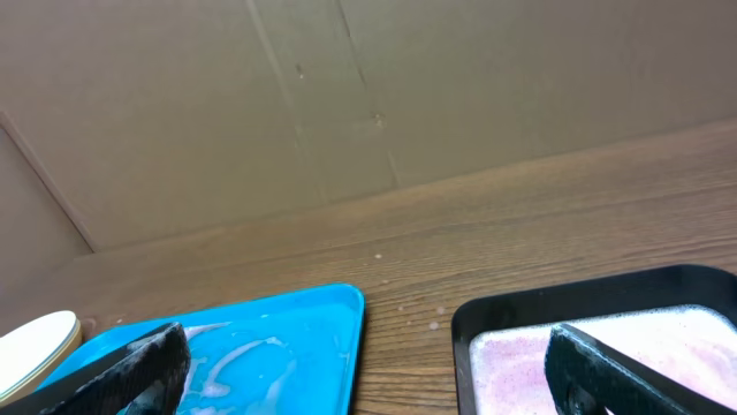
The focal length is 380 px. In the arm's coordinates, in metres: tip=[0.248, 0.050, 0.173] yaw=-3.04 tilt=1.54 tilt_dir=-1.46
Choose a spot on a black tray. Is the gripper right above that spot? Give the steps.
Black tray: pixel (679, 284)
Where the gripper would land: below the image
Gap right in the image ≈ 0.182 m
Gap up in the image ≈ 0.145 m
Image right, in the arm's axes = (cos(yaw), sin(yaw)) = (cos(-3.04), sin(-3.04)) = (-0.995, -0.101)
Image up, in the arm's axes = (-sin(yaw), cos(yaw)) = (0.101, -0.995)
Move = gap right × image right + gap up × image up = 0.182 × (-0.995, -0.101) + 0.145 × (0.101, -0.995) = (-0.166, -0.163) m
New position = tip + move = (0.248, 0.050) + (-0.166, -0.163) = (0.082, -0.113) m
Length of the move = √((-0.166)² + (-0.163)²) = 0.233 m
Lined up (within 0.02 m)? 0.233 ≥ 0.02, so no
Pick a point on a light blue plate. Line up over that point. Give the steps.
Light blue plate: pixel (274, 344)
Where the gripper would land: below the image
Gap right in the image ≈ -0.167 m
Gap up in the image ≈ 0.218 m
Image right, in the arm's axes = (cos(yaw), sin(yaw)) = (cos(-3.04), sin(-3.04)) = (-0.995, -0.101)
Image up, in the arm's axes = (-sin(yaw), cos(yaw)) = (0.101, -0.995)
Move = gap right × image right + gap up × image up = -0.167 × (-0.995, -0.101) + 0.218 × (0.101, -0.995) = (0.188, -0.200) m
New position = tip + move = (0.248, 0.050) + (0.188, -0.200) = (0.436, -0.150) m
Length of the move = √(0.188² + (-0.200)²) = 0.274 m
Lined up before the move (within 0.02 m)? 0.274 ≥ 0.02, so no
